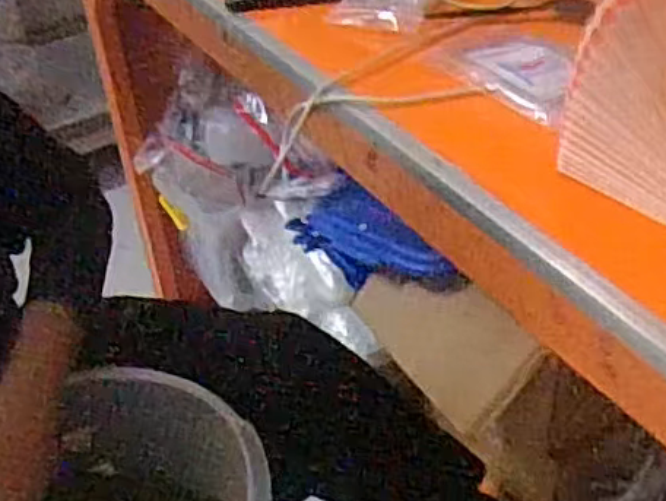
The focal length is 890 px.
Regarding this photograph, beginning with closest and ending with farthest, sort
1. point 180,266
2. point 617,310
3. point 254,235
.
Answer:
point 617,310 → point 254,235 → point 180,266

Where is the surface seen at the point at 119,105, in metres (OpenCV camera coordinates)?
(-0.342, -0.231, 1.403)

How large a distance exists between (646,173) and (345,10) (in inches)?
14.22

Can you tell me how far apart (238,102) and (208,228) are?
0.23m

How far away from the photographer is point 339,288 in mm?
1244

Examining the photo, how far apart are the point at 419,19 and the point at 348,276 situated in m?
0.47

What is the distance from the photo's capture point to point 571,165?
564 millimetres

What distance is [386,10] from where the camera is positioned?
2.555 feet

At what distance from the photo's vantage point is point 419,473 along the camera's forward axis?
113.8cm

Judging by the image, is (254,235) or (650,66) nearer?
(650,66)

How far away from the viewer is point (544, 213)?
686 millimetres

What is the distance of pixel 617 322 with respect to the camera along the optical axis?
47.7cm

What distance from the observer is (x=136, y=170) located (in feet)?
4.85

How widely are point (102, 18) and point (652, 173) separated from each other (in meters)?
0.98

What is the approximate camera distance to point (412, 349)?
3.682 feet

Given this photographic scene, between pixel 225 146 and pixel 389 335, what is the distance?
0.43 m

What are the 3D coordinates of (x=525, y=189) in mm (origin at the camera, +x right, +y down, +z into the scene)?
(144, -46, 678)

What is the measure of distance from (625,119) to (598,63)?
35 millimetres

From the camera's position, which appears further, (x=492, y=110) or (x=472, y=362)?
(x=472, y=362)

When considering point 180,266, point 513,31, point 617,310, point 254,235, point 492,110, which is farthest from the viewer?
point 180,266

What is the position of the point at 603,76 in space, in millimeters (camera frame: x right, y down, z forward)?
(154, -99, 516)

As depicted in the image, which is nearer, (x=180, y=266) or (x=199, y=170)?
(x=199, y=170)

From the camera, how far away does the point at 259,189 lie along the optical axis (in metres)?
1.32
